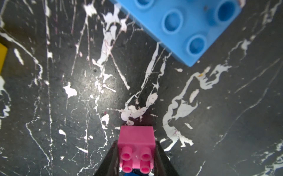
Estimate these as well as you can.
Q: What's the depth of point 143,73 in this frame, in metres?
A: 0.079 metres
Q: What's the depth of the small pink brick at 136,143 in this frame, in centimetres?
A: 8.1 centimetres
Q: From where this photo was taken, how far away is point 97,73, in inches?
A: 3.1 inches
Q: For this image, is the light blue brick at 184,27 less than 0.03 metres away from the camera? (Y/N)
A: N
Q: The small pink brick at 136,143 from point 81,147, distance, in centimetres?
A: 7.5 centimetres
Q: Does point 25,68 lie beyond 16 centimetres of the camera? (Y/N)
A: N
